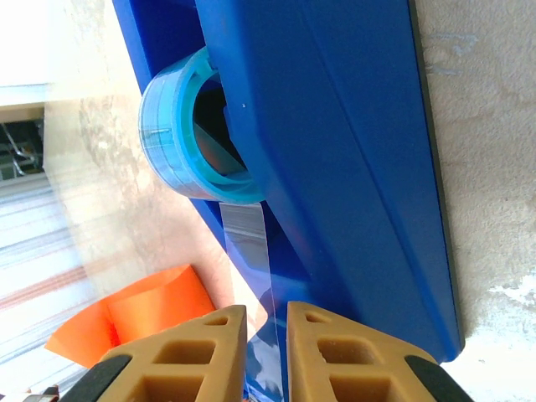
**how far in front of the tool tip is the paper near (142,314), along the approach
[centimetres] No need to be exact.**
About 10 cm, forward only.

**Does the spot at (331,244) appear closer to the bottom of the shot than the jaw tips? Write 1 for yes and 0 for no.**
0.

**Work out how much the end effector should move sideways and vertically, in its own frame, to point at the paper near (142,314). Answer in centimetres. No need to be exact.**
Move 9 cm left and 11 cm down.

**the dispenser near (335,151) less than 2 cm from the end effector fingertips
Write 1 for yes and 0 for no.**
0

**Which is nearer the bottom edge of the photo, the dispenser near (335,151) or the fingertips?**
The fingertips are nearer the bottom of the photo than the dispenser near (335,151).

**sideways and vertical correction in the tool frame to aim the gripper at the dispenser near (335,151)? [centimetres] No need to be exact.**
Go 2 cm right and 5 cm up.

